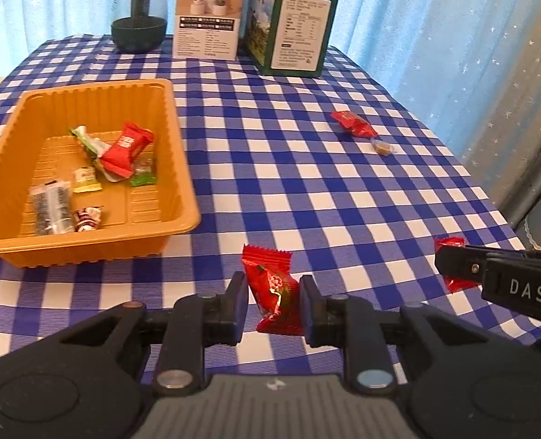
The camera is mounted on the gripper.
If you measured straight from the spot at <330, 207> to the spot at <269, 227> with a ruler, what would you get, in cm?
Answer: ~8.3 centimetres
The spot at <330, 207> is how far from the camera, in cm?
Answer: ~39.6 centimetres
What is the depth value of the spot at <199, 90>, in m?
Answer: ~0.534 metres
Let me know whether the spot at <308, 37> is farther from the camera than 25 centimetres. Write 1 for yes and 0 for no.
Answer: 1
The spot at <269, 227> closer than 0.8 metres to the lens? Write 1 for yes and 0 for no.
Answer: 1
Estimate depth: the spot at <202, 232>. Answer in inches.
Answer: ~13.3 inches
